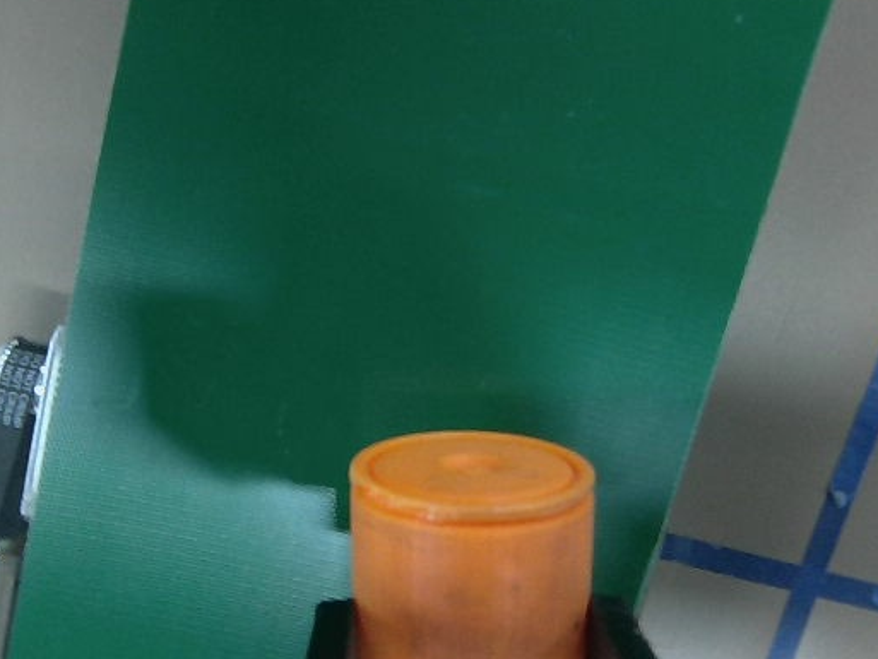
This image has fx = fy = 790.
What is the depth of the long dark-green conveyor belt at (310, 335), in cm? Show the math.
Physical span ≈ 14.6 cm
Endpoints: (77, 290), (698, 411)
Apparent span = sqrt((698 - 77)^2 + (411 - 290)^2) = 633 px
Depth = focal length * physical span / apparent span = 790 * 14.6 / 633 = 18.2 cm
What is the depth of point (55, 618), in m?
0.19
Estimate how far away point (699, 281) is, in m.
0.18
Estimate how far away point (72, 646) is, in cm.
19.4
